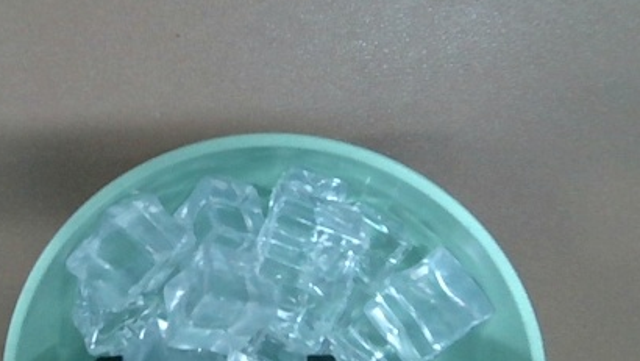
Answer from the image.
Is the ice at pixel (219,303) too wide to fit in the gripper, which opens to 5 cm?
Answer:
No.
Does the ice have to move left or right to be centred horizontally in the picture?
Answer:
Right.
